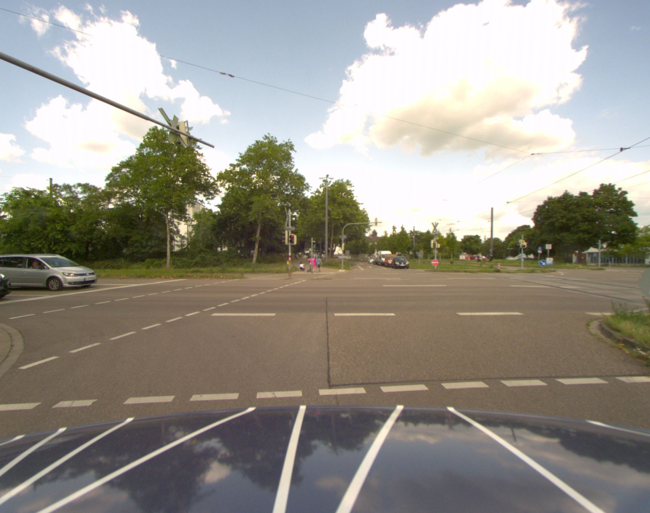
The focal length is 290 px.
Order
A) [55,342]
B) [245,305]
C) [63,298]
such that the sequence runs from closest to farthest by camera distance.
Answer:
[55,342]
[245,305]
[63,298]

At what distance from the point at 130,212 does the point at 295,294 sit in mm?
26459

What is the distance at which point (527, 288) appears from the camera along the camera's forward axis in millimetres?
13947

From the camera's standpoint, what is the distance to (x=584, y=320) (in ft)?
23.9

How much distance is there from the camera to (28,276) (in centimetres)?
1146

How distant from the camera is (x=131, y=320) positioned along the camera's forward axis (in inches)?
279

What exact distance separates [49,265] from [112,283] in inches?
129

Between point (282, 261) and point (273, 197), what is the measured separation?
12.8 meters

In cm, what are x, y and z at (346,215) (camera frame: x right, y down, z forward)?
(303, -606, 4323)

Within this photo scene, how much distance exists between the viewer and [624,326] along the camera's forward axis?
19.7ft

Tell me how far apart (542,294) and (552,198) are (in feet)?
170

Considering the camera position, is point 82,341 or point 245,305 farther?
point 245,305

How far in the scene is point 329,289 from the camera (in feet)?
43.5

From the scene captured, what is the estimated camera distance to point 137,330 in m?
6.20

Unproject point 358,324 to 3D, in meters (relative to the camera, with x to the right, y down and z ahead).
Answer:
(0.75, 1.59, 6.70)

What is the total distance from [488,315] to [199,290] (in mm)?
11268

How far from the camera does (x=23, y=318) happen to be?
23.7 feet

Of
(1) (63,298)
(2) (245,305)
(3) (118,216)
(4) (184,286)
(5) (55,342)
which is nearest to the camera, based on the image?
(5) (55,342)

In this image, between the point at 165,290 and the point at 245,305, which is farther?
the point at 165,290

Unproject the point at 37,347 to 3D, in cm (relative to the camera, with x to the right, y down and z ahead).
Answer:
(-543, 172, 497)

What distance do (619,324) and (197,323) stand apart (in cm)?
892

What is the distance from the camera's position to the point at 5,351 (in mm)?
4725

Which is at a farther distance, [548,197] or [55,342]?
[548,197]
